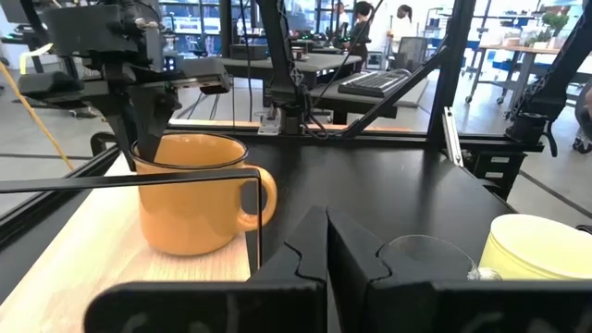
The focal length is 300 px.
From the camera's view, which way should the gripper move to reach the yellow mug at column 537, row 250: right or left?
right

To push the yellow mug at column 537, row 250 toward the gripper, which side of it should your hand go on, right or left, as seen from the camera?
right

